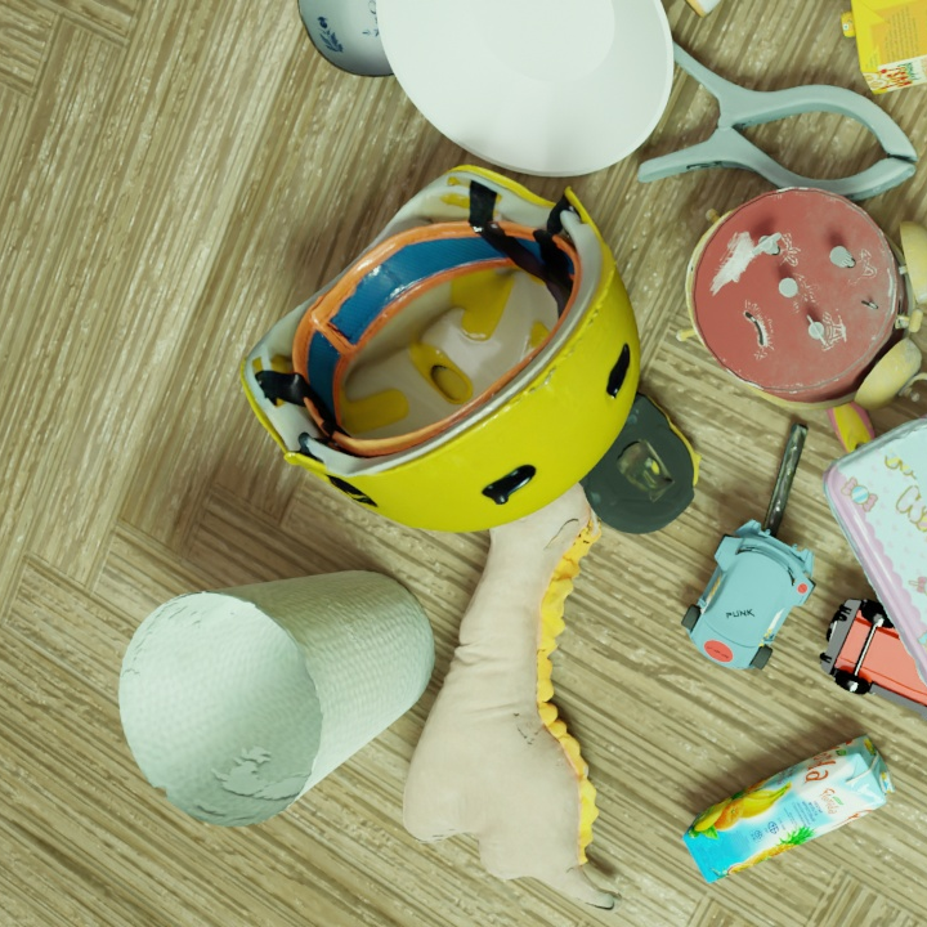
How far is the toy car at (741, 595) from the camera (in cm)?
68.6
